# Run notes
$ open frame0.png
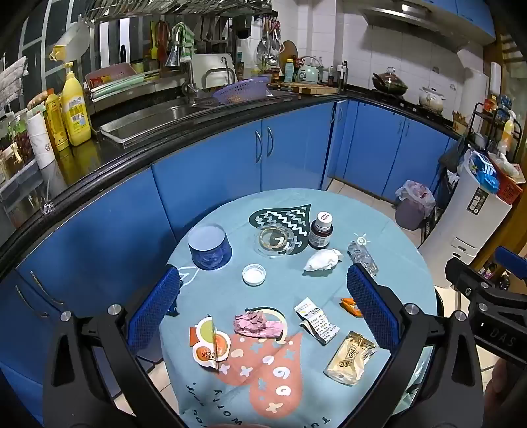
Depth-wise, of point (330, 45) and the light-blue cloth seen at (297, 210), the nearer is the light-blue cloth seen at (297, 210).
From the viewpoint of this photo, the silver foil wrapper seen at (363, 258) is 372 mm away.
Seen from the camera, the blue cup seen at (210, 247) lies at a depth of 332 mm.
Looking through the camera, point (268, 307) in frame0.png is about 302 mm away.
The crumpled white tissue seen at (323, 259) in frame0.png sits 335 mm from the camera.
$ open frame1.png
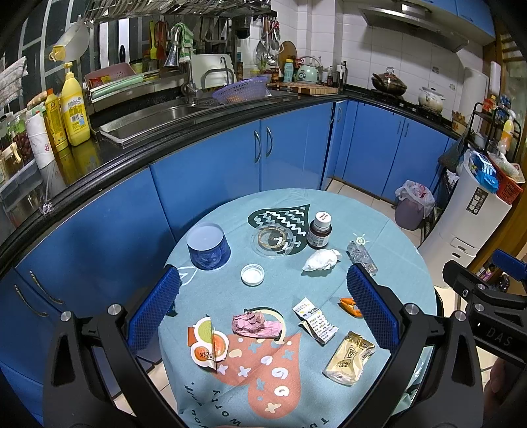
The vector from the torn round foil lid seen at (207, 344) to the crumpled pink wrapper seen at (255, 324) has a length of 76 mm.
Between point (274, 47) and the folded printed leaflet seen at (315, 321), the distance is 1548 mm.
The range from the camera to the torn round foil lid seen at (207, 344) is 217 mm.
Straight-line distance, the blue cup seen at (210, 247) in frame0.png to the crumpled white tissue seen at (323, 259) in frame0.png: 197 mm.
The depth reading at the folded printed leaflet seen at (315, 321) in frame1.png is 263 mm.
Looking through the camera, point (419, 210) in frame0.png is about 1126 mm away.
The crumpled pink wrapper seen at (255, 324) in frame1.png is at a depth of 259 mm.
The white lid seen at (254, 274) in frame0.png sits 347 mm from the camera.
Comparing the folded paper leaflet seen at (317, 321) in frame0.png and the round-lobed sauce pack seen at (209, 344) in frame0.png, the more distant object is the folded paper leaflet.
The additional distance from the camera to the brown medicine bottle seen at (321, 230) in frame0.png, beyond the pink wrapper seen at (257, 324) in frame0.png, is 110 mm.
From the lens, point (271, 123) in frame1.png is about 646 mm away.
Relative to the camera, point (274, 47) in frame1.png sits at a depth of 1079 mm.
